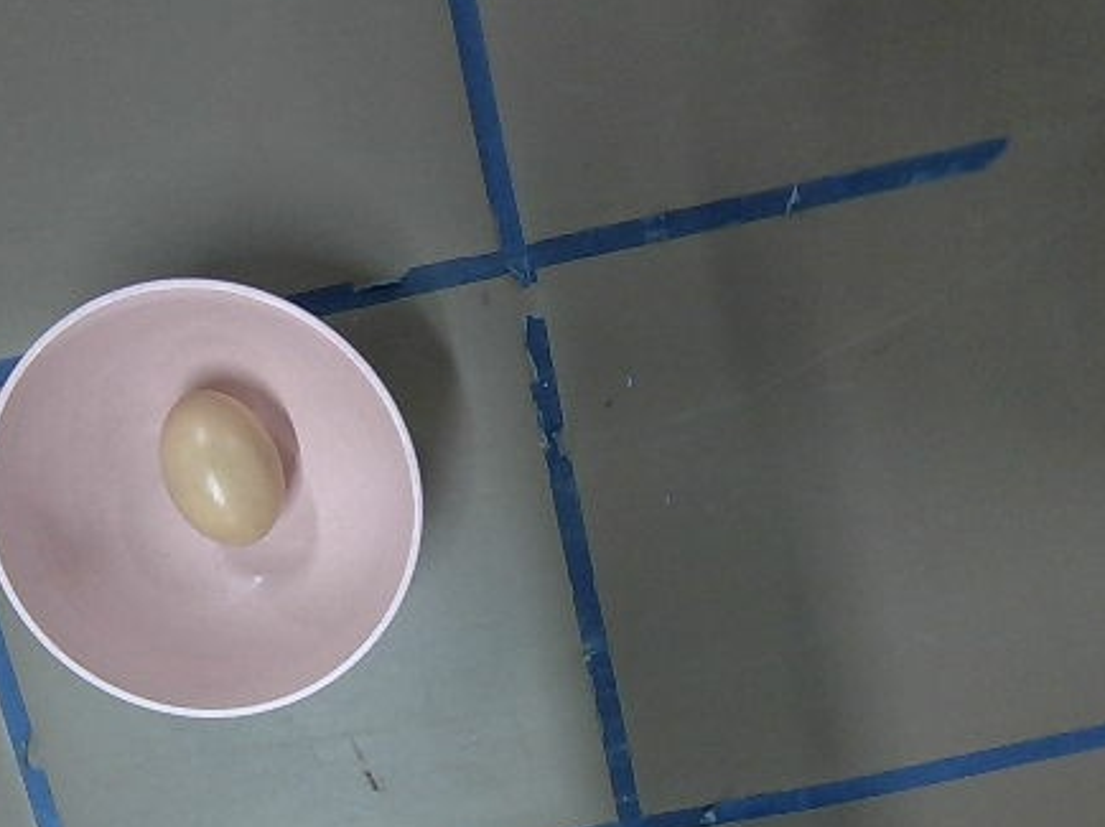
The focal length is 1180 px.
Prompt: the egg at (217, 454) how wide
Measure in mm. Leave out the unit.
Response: 41

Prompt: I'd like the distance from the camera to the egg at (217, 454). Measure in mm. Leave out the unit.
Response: 424

